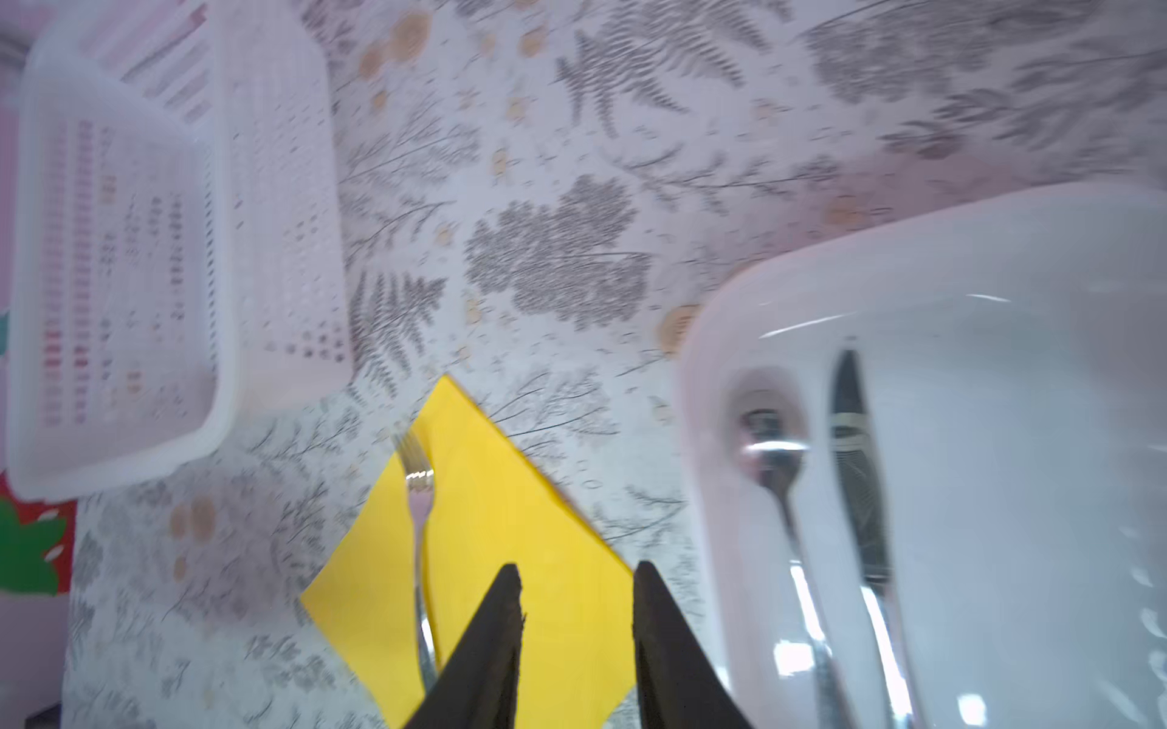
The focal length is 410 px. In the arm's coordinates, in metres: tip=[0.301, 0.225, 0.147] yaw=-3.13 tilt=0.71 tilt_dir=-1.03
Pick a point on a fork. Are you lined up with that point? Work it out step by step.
Fork: pixel (419, 472)
Where the gripper would land if it went straight down: (674, 489)
Gap right in the picture ≈ -0.171 m
Gap up in the picture ≈ 0.001 m
Picture right, in the arm's axes = (cos(yaw), sin(yaw)) = (cos(-3.13), sin(-3.13)) = (-1.000, -0.012)
Picture up, in the arm's axes = (-sin(yaw), cos(yaw)) = (0.012, -1.000)
Move = gap right * picture right + gap up * picture up = -0.171 * (-1.000, -0.012) + 0.001 * (0.012, -1.000) = (0.171, 0.001) m
New position = tip + move = (0.301, 0.225) + (0.171, 0.001) = (0.472, 0.226) m
Length of the move = sqrt(0.171^2 + 0.001^2) = 0.171 m
Lined up (within 0.02 m)? 0.171 >= 0.02, so no
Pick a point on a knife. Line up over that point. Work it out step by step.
Knife: pixel (853, 444)
Where the gripper would land if it went straight down: (674, 489)
Gap right in the picture ≈ 0.082 m
Gap up in the picture ≈ 0.024 m
Picture right, in the arm's axes = (cos(yaw), sin(yaw)) = (cos(-3.13), sin(-3.13)) = (-1.000, -0.012)
Picture up, in the arm's axes = (-sin(yaw), cos(yaw)) = (0.012, -1.000)
Move = gap right * picture right + gap up * picture up = 0.082 * (-1.000, -0.012) + 0.024 * (0.012, -1.000) = (-0.082, -0.025) m
New position = tip + move = (0.301, 0.225) + (-0.082, -0.025) = (0.219, 0.200) m
Length of the move = sqrt((-0.082)^2 + (-0.025)^2) = 0.086 m
Lined up to begin with (within 0.02 m)? 0.086 >= 0.02, so no
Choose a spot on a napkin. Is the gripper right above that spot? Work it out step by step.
Napkin: pixel (500, 517)
Where the gripper would land if it went straight down: (674, 489)
Gap right in the picture ≈ -0.107 m
Gap up in the picture ≈ -0.022 m
Picture right, in the arm's axes = (cos(yaw), sin(yaw)) = (cos(-3.13), sin(-3.13)) = (-1.000, -0.012)
Picture up, in the arm's axes = (-sin(yaw), cos(yaw)) = (0.012, -1.000)
Move = gap right * picture right + gap up * picture up = -0.107 * (-1.000, -0.012) + (-0.022) * (0.012, -1.000) = (0.107, 0.023) m
New position = tip + move = (0.301, 0.225) + (0.107, 0.023) = (0.408, 0.248) m
Length of the move = sqrt(0.107^2 + 0.023^2) = 0.109 m
Lined up (within 0.02 m)? 0.109 >= 0.02, so no
